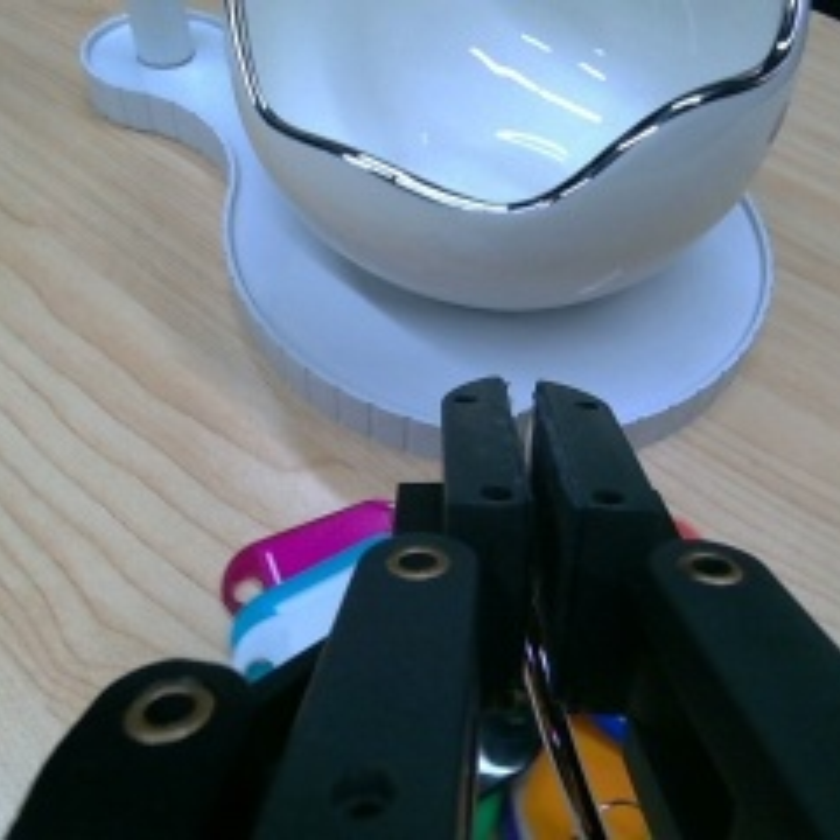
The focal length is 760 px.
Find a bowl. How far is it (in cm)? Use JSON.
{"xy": [505, 145], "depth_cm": 22.9}
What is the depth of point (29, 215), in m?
0.243
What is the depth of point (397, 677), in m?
0.058
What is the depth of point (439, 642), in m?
0.062
